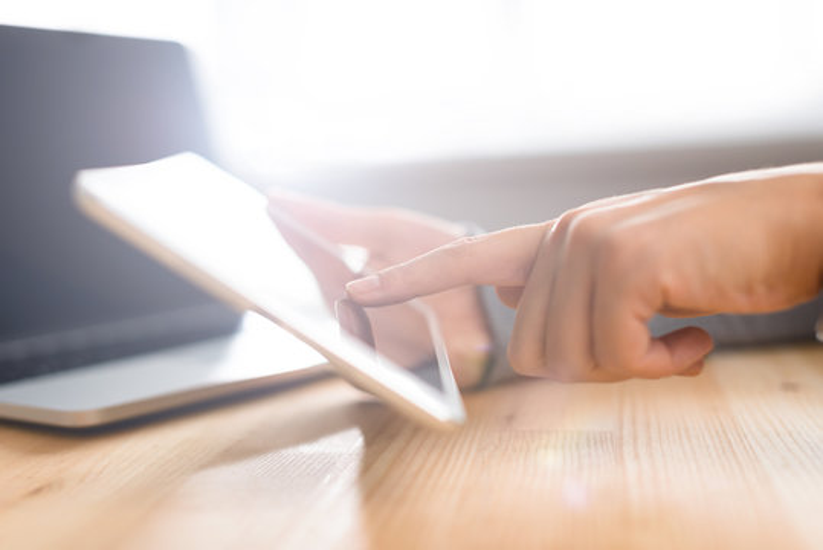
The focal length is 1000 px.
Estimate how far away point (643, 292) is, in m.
0.441
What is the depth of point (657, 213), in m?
0.457
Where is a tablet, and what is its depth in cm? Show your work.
Position in the image: (274, 275)
Edges: (81, 171), (463, 410)
Apparent size = √((463 − 81)² + (410 − 171)²) = 451 px
True size ≈ 20.0 cm
Distance from the camera = focal length × true size / apparent size = 1000 × 20.0 / 451 = 44.3 cm
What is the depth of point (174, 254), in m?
0.399
